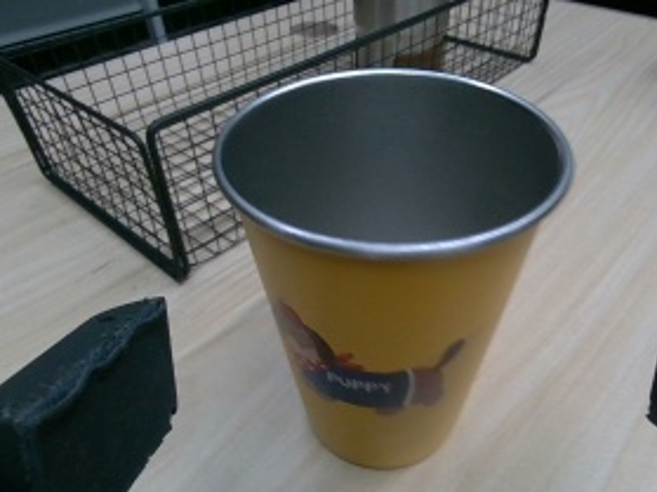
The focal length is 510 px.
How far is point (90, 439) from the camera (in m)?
0.065
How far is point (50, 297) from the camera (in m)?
0.241
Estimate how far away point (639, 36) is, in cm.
49.6
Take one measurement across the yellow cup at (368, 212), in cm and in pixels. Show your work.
True size ≈ 9.8 cm
Endpoints: (292, 372), (436, 73)
Size in the image = sqrt((436 - 292)^2 + (372 - 73)^2) = 332 px
